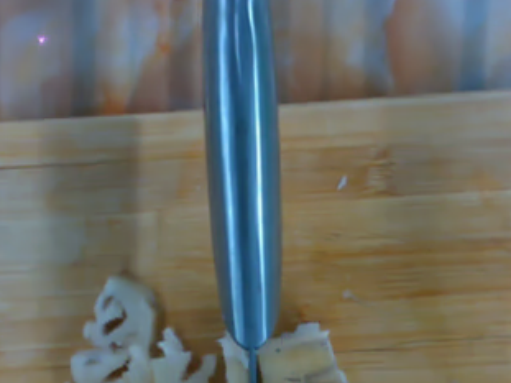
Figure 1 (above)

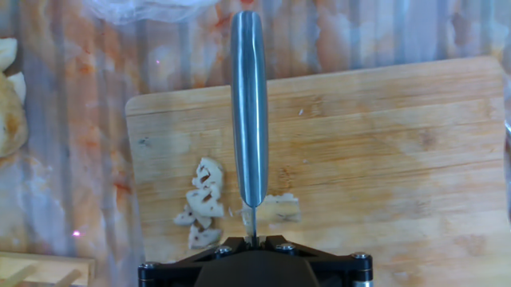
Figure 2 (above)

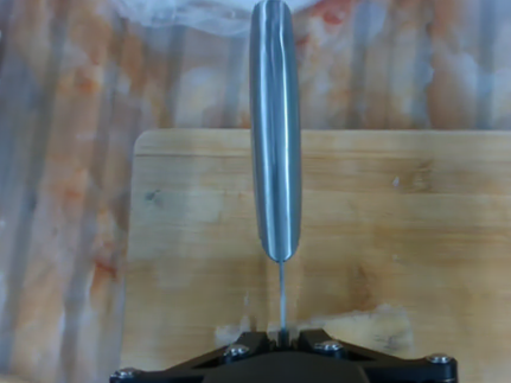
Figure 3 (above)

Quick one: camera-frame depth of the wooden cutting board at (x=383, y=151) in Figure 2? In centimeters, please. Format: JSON {"result_cm": 32.6}
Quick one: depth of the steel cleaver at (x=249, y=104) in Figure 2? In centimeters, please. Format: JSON {"result_cm": 15.6}
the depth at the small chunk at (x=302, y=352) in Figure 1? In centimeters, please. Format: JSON {"result_cm": 29.0}
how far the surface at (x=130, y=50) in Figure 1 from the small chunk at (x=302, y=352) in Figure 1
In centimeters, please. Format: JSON {"result_cm": 14.2}
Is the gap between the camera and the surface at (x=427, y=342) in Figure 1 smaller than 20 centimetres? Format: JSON {"result": false}
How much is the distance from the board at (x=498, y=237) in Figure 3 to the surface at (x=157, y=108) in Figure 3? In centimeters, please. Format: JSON {"result_cm": 22.3}
